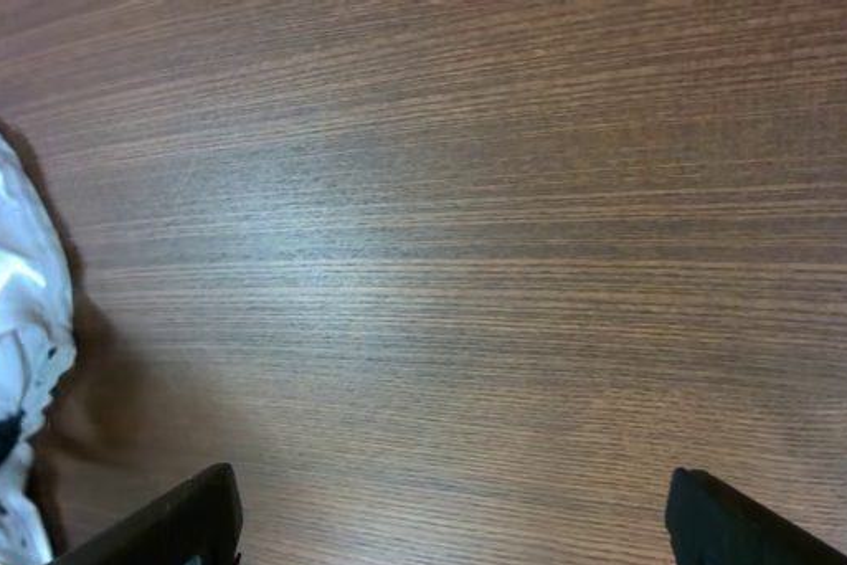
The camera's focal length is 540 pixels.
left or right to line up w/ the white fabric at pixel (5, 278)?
Left

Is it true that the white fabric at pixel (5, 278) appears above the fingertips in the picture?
Yes

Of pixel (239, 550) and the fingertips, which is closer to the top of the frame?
The fingertips

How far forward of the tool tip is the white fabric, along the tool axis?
Approximately 199 mm

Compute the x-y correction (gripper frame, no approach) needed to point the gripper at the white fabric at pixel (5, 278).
Left 257 mm, down 43 mm

